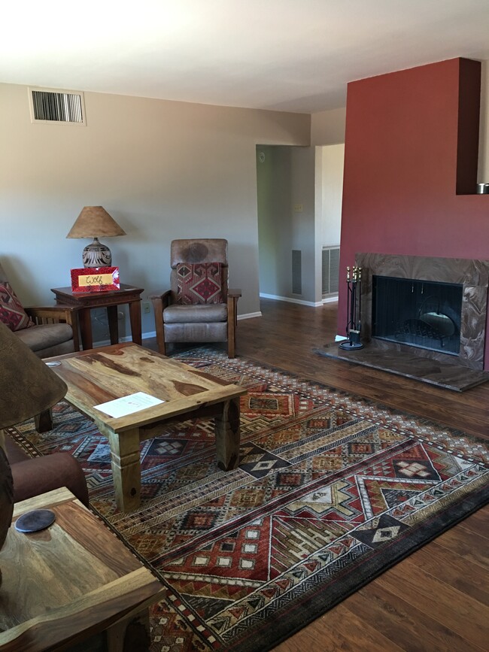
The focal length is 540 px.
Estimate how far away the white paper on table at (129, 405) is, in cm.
252.0
